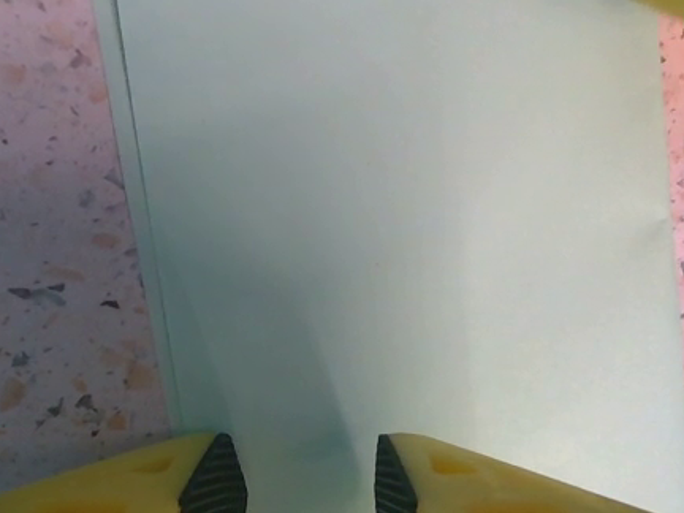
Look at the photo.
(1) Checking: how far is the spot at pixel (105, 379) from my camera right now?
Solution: Its depth is about 8.3 centimeters.
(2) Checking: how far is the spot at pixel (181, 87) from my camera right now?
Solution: Its depth is about 8.2 centimeters.
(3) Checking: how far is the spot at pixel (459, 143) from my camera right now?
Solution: Its depth is about 10.1 centimeters.
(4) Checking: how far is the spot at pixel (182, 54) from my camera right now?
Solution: Its depth is about 8.1 centimeters.
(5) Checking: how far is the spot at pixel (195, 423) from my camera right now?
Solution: Its depth is about 9.0 centimeters.
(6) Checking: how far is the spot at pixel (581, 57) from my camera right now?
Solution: Its depth is about 10.8 centimeters.
